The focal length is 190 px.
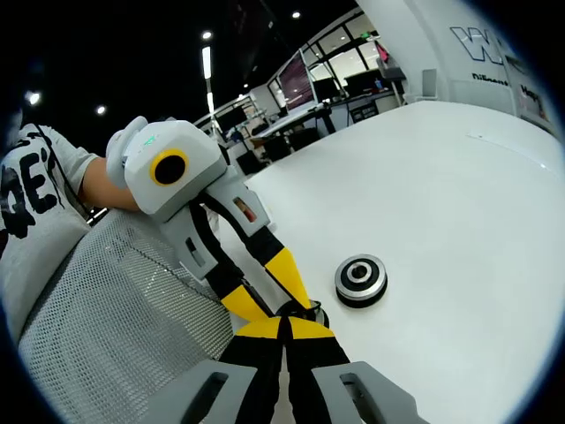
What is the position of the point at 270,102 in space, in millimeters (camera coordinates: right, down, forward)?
(-377, -3133, 4053)

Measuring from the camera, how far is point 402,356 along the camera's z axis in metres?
0.08

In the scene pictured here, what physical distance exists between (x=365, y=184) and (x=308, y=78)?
50.5cm

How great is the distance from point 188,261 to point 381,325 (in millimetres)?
154

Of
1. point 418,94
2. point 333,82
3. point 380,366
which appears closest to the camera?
point 380,366

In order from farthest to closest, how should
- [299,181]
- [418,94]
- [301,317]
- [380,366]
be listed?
[418,94] > [299,181] > [301,317] > [380,366]

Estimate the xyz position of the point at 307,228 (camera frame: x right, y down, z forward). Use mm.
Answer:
(29, 6, 239)

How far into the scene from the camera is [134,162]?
8.7 cm

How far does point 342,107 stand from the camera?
157.4cm

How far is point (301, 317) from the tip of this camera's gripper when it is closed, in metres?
0.01

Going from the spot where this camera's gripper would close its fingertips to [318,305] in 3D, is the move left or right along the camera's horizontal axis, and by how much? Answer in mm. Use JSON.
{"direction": "right", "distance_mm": 21}

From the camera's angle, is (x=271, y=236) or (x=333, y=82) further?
(x=333, y=82)

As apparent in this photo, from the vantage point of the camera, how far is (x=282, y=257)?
0.13 m

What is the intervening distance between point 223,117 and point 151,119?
1811 mm

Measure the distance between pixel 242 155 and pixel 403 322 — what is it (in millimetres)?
3435

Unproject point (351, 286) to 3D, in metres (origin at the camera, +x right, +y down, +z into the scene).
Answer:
(0.050, 0.047, 0.130)

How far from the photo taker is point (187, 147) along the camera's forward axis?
104 millimetres

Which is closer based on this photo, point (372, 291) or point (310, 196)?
point (372, 291)

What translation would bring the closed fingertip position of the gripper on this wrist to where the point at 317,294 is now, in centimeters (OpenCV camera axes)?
(2.5, 0.2, 3.3)

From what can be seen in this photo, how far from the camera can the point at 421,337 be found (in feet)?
0.28

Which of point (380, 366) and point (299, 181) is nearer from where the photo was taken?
point (380, 366)

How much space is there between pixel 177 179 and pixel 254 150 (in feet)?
11.71

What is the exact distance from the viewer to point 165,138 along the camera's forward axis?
0.09 metres

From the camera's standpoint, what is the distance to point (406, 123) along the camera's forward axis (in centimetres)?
40.8

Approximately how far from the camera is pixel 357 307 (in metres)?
0.13

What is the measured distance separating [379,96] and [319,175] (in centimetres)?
200.5

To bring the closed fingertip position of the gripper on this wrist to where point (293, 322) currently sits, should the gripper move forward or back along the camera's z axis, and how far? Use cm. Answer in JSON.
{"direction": "back", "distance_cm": 3.1}
